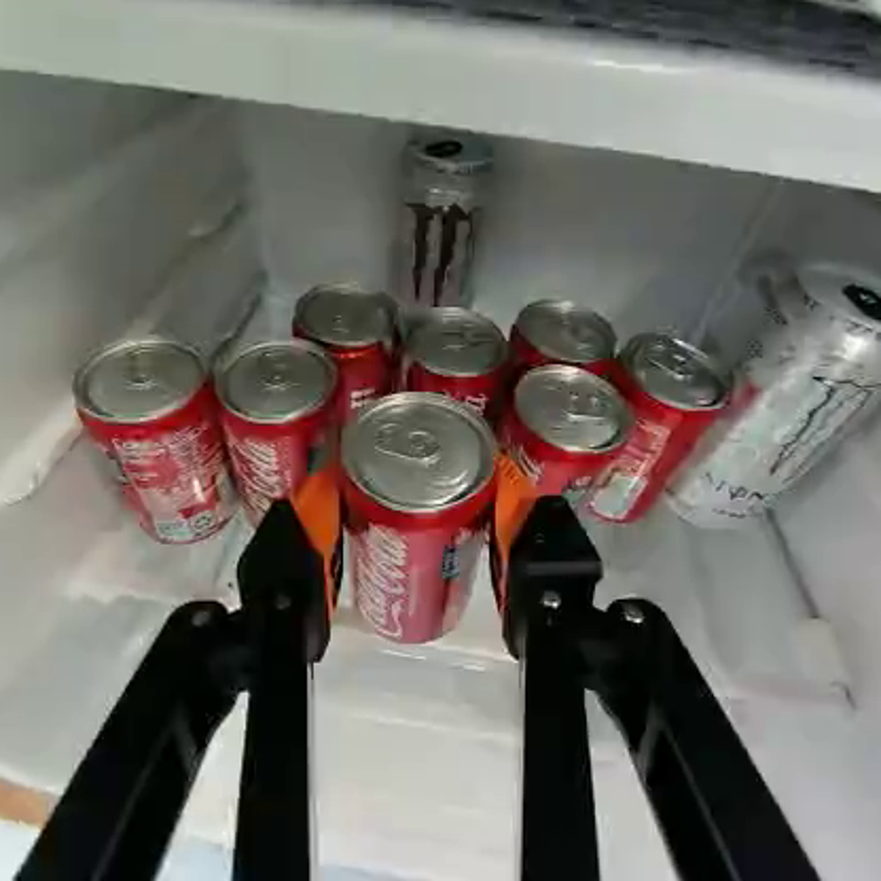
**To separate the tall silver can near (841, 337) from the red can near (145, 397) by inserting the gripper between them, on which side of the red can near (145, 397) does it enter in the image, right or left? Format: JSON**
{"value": "right"}

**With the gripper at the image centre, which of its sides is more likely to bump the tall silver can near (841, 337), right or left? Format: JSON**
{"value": "right"}

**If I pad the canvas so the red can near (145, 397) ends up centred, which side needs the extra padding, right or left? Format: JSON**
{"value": "left"}

